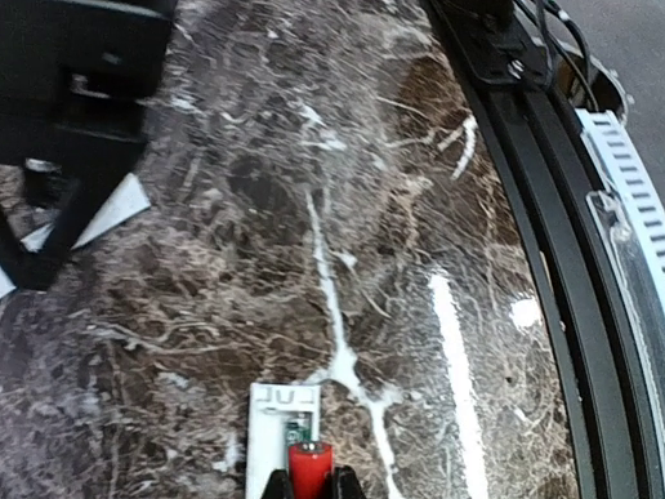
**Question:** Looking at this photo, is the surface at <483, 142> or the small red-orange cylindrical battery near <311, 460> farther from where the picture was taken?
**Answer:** the surface at <483, 142>

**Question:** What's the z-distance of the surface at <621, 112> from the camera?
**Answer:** approximately 29.0 centimetres

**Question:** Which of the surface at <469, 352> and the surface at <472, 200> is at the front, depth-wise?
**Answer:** the surface at <469, 352>

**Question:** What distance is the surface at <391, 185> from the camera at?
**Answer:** approximately 25.5 centimetres

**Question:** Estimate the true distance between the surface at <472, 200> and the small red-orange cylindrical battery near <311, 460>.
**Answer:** approximately 19.8 centimetres

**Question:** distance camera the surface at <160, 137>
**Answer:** approximately 27.1 centimetres

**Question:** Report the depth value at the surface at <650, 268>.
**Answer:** approximately 23.0 centimetres

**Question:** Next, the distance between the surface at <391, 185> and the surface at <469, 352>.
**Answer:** approximately 10.5 centimetres

